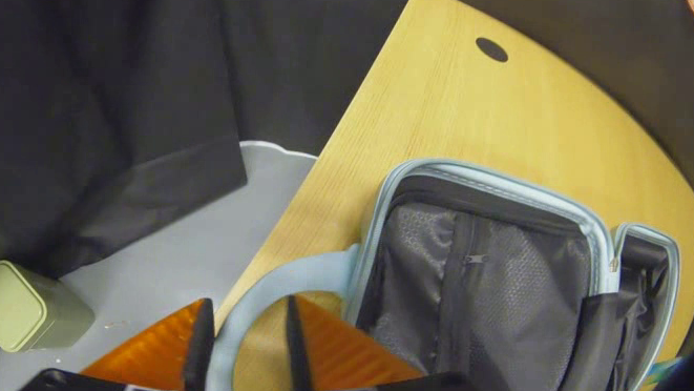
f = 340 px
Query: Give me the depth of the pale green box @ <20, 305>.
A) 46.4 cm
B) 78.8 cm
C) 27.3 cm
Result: A
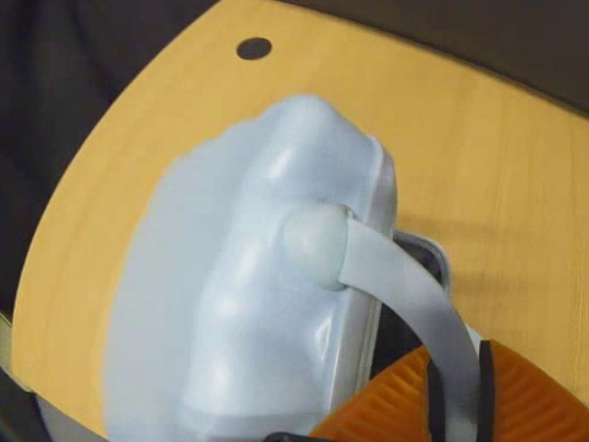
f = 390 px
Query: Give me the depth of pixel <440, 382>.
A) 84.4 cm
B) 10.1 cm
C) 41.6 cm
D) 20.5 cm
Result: B
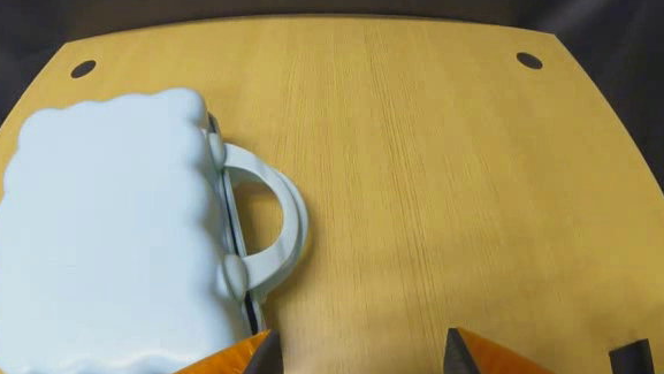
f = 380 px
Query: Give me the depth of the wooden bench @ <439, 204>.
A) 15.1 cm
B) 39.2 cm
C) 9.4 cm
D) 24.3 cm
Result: B
